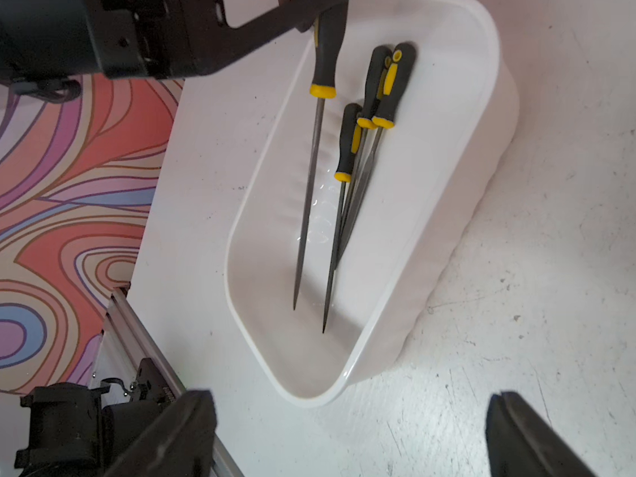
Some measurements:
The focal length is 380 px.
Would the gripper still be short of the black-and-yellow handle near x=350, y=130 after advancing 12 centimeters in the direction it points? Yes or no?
yes
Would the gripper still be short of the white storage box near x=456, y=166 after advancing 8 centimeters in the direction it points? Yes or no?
yes
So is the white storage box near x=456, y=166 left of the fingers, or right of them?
right
